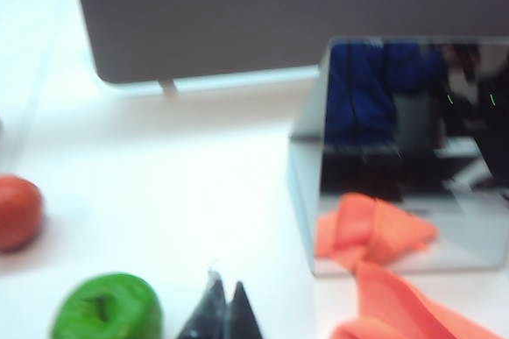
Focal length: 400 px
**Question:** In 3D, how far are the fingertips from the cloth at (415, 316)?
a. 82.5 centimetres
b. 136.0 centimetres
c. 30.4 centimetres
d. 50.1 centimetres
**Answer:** c

